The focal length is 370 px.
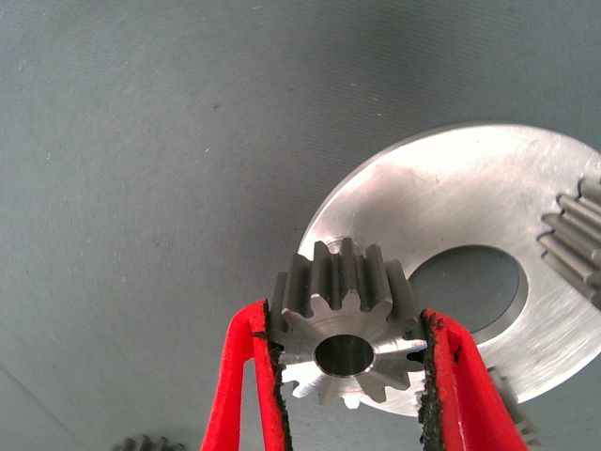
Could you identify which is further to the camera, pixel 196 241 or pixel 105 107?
pixel 196 241

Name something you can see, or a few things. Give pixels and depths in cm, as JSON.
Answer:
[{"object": "plate", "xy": [441, 206], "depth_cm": 13.3}]

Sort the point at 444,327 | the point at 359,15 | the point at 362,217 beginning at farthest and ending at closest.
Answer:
the point at 362,217 > the point at 359,15 > the point at 444,327

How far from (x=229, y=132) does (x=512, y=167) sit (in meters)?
0.10

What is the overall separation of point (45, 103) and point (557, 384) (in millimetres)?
246

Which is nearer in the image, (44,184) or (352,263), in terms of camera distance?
(352,263)

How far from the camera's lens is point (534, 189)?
0.13 m

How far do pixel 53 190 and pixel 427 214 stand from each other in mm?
144

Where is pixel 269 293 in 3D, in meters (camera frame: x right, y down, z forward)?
(-0.016, 0.028, 0.160)

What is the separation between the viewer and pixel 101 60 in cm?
12.3

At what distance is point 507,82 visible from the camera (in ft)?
0.40

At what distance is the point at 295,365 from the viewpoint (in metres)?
0.09

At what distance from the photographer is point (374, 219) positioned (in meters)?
0.14

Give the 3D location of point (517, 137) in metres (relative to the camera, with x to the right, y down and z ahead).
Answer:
(0.071, -0.031, 0.121)

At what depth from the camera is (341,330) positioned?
84mm

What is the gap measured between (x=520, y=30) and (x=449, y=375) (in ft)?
0.36

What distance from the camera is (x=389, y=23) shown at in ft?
0.38

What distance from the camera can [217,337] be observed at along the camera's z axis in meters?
0.17
